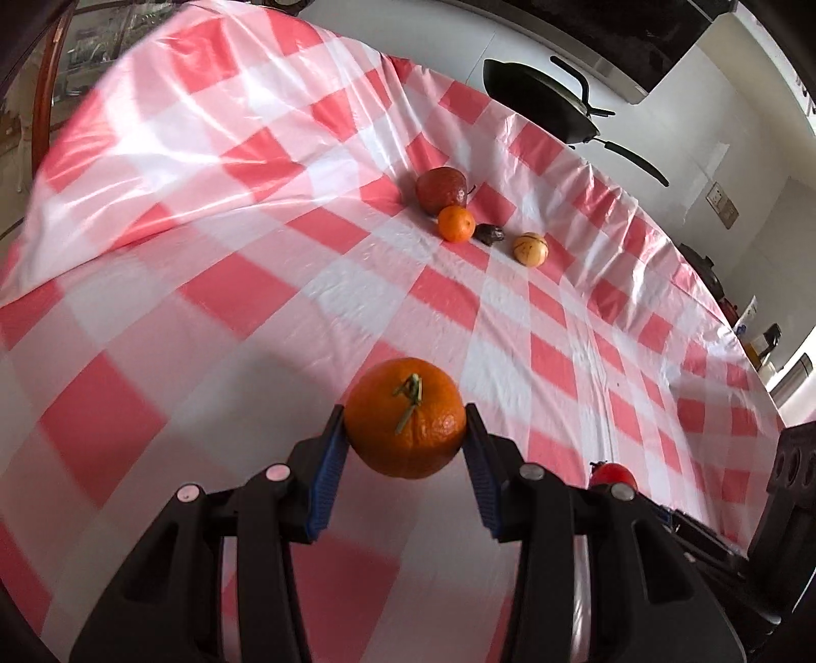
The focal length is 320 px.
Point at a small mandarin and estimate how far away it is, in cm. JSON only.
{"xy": [457, 224], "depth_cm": 31.1}
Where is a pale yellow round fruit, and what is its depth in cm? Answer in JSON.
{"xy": [530, 249], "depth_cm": 36.9}
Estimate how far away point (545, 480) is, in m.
0.071
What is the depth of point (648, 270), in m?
0.361
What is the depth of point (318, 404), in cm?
14.3
